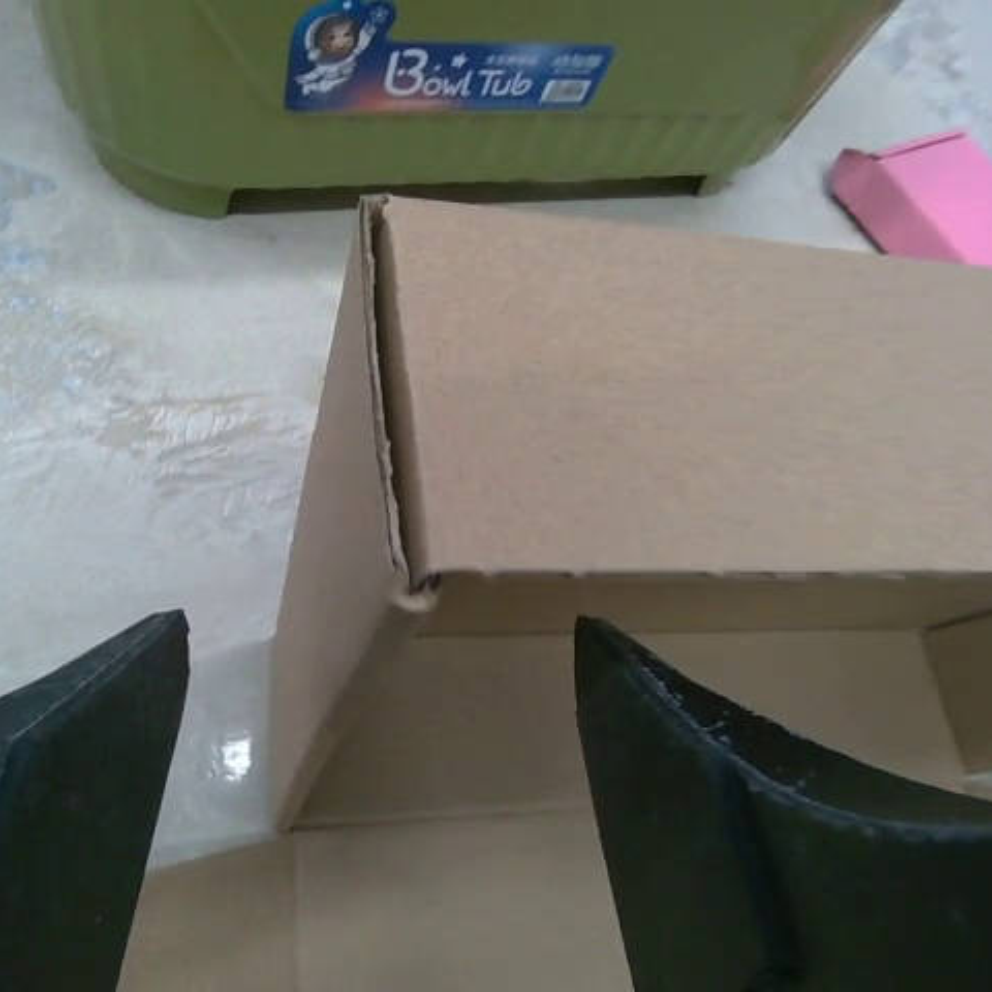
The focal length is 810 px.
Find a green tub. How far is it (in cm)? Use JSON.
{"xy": [205, 102], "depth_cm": 26.9}
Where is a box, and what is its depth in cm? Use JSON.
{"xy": [778, 459], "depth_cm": 10.3}
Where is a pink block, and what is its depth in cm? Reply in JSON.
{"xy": [931, 197], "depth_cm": 40.9}
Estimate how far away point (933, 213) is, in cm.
40.3
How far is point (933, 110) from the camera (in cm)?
49.5
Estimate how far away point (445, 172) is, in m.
0.331
